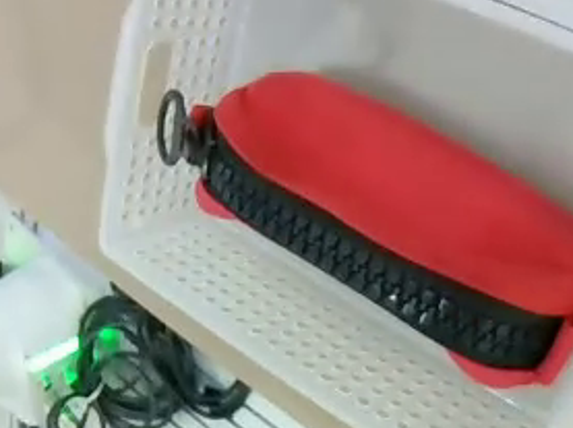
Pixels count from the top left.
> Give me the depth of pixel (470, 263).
I'd estimate 28.0 cm.
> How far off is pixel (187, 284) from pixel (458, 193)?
approx 17.7 cm
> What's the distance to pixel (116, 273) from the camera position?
Approximately 56.3 cm.
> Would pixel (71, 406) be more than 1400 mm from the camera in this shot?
no
